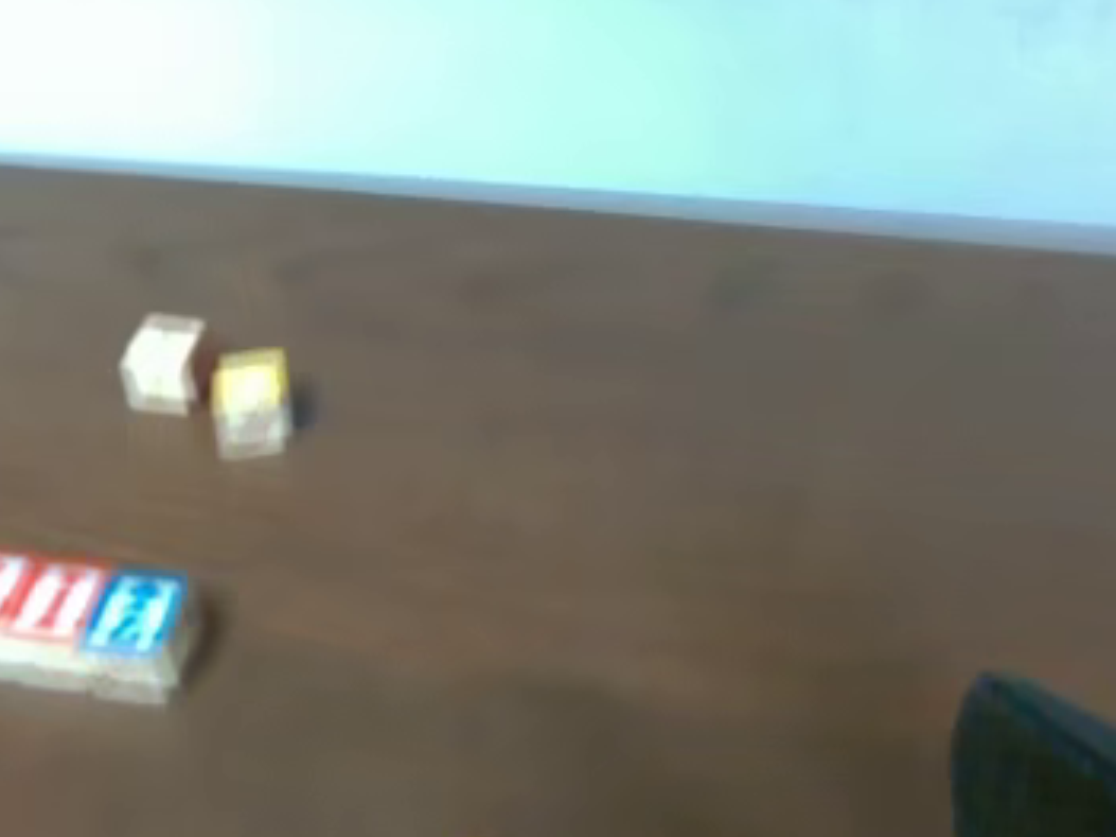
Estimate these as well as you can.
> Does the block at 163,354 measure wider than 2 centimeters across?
Yes
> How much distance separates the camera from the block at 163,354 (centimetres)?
Roughly 48.7 centimeters
